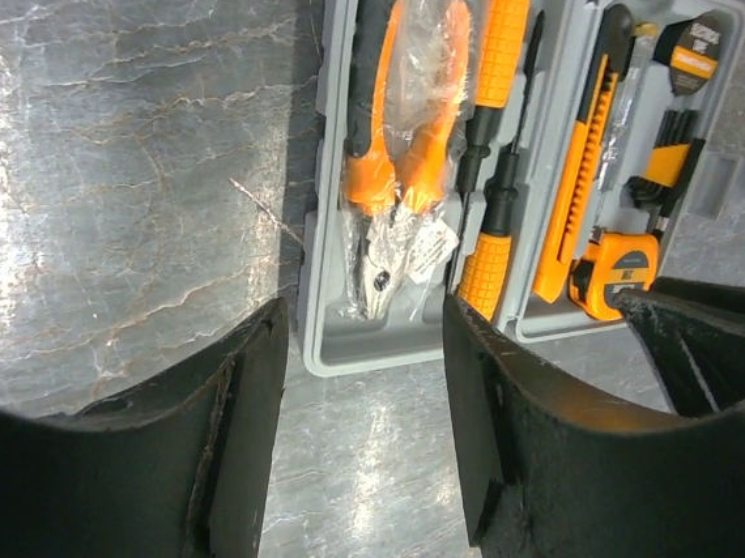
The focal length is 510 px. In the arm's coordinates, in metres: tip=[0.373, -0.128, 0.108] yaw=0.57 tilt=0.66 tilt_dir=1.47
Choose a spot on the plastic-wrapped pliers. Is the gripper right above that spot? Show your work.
Plastic-wrapped pliers: at (391, 192)
Going straight down, the gripper lands at: (272, 221)
Gap right in the picture ≈ 0.047 m
Gap up in the picture ≈ 0.014 m
Picture right, in the arm's axes = (cos(yaw), sin(yaw)) = (cos(0.57), sin(0.57)) = (0.842, 0.540)
Picture up, in the arm's axes = (-sin(yaw), cos(yaw)) = (-0.540, 0.842)
Move = gap right · picture right + gap up · picture up = 0.047 · (0.842, 0.540) + 0.014 · (-0.540, 0.842) = (0.032, 0.037) m
New position = tip + move = (0.373, -0.128) + (0.032, 0.037) = (0.405, -0.091) m
Distance to move = √(0.032² + 0.037²) = 0.049 m
Lined up (within 0.02 m)? 0.049 ≥ 0.02, so no
